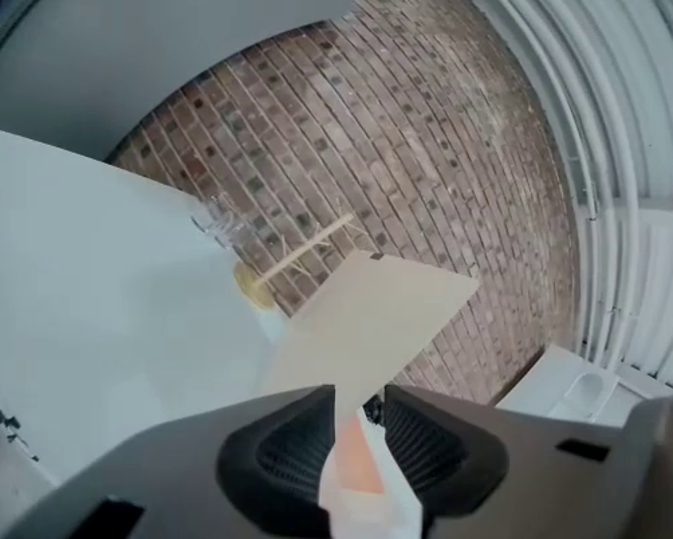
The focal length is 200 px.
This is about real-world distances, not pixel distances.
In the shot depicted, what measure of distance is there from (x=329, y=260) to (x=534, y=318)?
1318 mm

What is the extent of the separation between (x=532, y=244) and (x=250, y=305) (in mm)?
1318

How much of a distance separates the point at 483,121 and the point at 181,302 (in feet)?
3.87

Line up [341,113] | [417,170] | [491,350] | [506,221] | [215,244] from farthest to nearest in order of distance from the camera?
1. [491,350]
2. [506,221]
3. [417,170]
4. [341,113]
5. [215,244]

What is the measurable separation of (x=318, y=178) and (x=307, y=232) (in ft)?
0.56

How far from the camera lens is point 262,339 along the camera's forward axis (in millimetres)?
411

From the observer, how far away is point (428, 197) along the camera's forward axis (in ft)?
2.22

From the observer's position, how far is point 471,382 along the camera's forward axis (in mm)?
891

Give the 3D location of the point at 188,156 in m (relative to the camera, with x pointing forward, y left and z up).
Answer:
(0.537, 0.470, 0.363)

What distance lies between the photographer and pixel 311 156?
0.60 m

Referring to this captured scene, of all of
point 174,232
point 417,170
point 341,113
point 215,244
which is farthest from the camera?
point 417,170

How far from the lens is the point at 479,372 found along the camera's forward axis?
886mm

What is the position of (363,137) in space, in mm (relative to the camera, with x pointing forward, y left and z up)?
(613, -82, 439)

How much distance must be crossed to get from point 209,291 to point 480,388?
4.631 ft

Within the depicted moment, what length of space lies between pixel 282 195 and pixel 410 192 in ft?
1.41

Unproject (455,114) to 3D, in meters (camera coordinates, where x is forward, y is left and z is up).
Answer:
(0.638, -0.456, 0.641)

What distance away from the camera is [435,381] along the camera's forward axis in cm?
83.3

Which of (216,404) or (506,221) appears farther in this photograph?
(506,221)

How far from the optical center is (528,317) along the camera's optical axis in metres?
0.89

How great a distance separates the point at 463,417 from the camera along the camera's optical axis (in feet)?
0.16

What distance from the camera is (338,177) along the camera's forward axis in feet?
2.05

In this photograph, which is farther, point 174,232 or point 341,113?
point 341,113

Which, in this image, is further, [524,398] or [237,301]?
[524,398]
